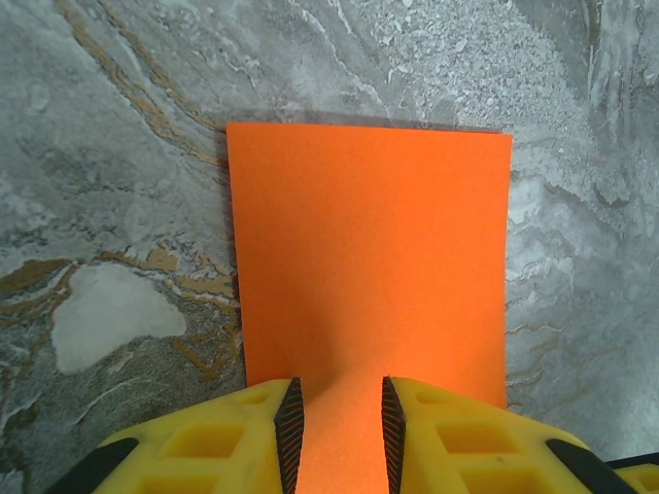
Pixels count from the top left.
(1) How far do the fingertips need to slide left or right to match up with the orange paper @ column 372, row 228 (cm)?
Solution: Right by 0.8 cm
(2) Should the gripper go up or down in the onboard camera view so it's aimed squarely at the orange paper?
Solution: Up
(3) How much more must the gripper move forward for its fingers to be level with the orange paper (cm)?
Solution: 2.5 cm
